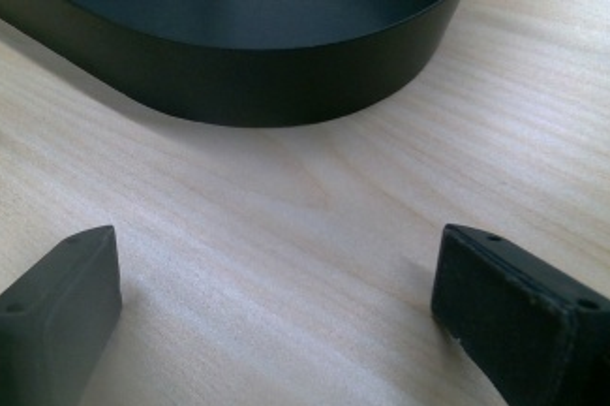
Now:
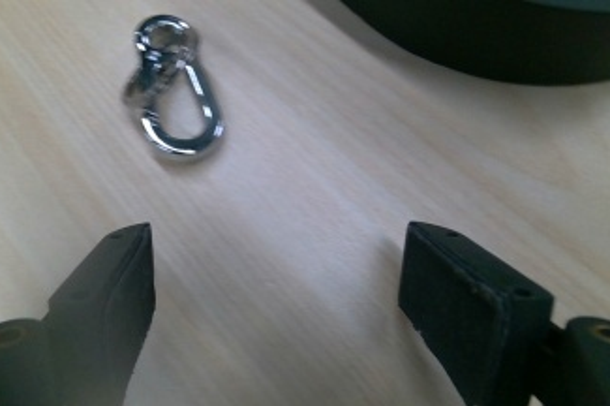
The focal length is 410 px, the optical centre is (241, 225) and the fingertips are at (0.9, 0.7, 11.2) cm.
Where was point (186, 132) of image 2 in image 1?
out of view
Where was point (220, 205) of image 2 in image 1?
out of view
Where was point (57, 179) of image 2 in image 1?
out of view
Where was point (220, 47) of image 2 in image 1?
out of view
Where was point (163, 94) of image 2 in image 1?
out of view
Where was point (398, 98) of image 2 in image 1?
[161, 154]
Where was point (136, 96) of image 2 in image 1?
out of view
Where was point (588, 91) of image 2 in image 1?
[328, 126]
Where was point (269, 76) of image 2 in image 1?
[33, 151]
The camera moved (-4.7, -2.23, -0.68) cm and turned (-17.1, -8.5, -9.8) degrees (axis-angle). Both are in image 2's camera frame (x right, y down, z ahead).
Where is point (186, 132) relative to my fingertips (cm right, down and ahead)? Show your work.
In image 1: out of view, so can't triangulate
Estimated depth ≈ 12.6 cm
Right of the camera = (x - centre x) · depth / focal length = (186 - 241) · 12.6 / 410 = -1.7 cm
Down from the camera = (y - centre y) · depth / focal length = (132 - 225) · 12.6 / 410 = -2.9 cm
From the fingertips = (right, down, depth) - fingertips = (-1.7, -2.9, 12.6) - (0.9, 0.7, 11.2) = (-2.6, -3.6, 1.4) cm
Between the fingers? no
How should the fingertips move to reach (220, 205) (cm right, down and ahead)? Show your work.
In image 1: out of view, so can't triangulate
Estimated depth ≈ 12.1 cm
Right of the camera = (x - centre x) · depth / focal length = (220 - 241) · 12.1 / 410 = -0.6 cm
Down from the camera = (y - centre y) · depth / focal length = (205 - 225) · 12.1 / 410 = -0.6 cm
From the fingertips = (right, down, depth) - fingertips = (-0.6, -0.6, 12.1) - (0.9, 0.7, 11.2) = (-1.5, -1.3, 0.9) cm
Between the fingers? maybe
